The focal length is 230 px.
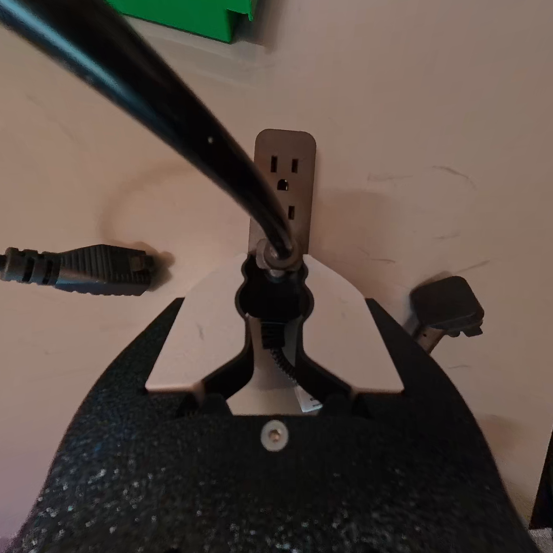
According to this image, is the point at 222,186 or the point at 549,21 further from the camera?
the point at 549,21

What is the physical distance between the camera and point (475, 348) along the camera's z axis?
0.18 m

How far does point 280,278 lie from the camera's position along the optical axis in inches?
4.50

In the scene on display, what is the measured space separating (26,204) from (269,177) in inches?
6.81

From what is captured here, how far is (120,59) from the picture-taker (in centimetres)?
3.1

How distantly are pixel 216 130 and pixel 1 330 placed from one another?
235 mm

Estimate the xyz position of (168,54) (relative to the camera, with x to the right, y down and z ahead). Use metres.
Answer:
(-0.075, -0.154, 0.161)

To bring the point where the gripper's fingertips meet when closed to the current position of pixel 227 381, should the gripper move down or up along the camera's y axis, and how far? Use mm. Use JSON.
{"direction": "down", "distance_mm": 41}

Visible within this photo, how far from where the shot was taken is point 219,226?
0.17 meters

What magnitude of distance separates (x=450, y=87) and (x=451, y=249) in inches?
4.58

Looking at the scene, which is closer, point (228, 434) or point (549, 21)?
point (228, 434)

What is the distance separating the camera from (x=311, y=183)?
0.15m

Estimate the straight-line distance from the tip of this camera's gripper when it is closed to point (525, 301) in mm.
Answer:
197

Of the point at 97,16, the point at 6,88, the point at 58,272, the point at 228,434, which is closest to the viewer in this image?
the point at 97,16

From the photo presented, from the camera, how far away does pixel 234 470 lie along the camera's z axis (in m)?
0.04

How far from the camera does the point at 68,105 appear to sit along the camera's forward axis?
0.16 m

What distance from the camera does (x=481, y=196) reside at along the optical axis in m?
0.17

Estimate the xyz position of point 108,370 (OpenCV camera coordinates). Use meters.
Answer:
(-0.048, 0.027, 0.066)

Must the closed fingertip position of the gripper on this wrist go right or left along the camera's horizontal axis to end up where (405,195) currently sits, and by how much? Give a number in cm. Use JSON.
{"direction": "right", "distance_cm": 9.6}

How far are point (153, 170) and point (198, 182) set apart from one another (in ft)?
0.11

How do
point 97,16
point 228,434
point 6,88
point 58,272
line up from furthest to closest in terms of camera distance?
1. point 6,88
2. point 58,272
3. point 228,434
4. point 97,16

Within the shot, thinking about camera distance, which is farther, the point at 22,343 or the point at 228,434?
the point at 22,343

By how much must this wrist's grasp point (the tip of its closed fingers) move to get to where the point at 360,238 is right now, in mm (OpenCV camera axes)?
(63, -18, 29)

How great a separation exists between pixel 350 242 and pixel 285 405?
13.3 centimetres

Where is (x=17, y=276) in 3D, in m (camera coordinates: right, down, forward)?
(-0.124, 0.000, 0.111)

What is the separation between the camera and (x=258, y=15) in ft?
0.53
